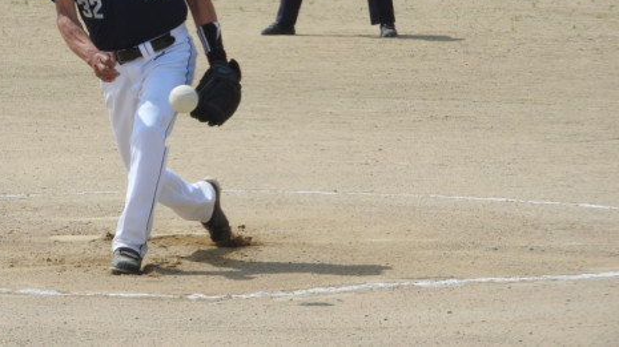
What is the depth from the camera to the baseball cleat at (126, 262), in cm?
2088.0
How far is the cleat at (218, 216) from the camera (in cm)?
2200.0
